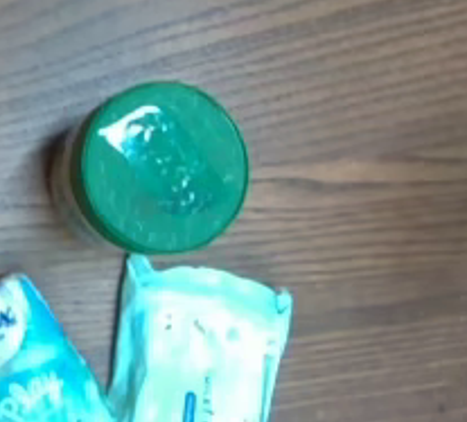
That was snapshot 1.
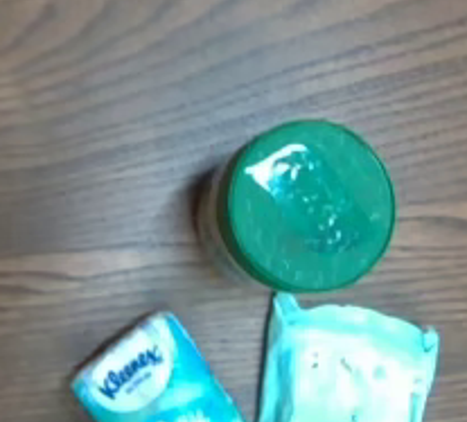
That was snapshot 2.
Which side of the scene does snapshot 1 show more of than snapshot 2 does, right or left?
Right.
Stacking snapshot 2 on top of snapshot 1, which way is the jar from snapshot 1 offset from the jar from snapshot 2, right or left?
Left.
